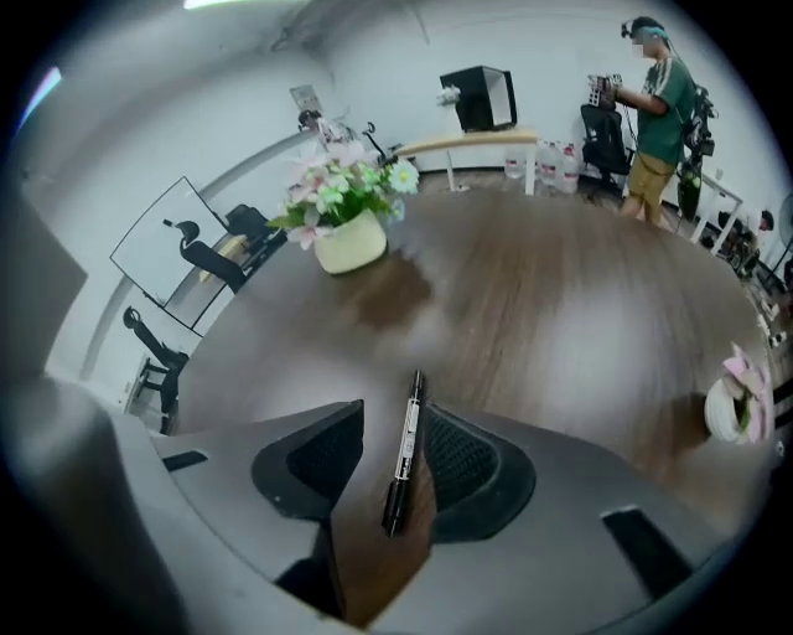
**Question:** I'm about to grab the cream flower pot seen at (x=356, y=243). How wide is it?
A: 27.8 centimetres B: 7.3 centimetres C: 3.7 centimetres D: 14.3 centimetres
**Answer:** B

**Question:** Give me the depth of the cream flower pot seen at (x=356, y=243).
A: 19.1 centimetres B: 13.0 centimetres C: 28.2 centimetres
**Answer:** C

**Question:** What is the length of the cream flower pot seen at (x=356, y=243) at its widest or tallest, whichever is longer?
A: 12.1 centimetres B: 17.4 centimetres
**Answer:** A

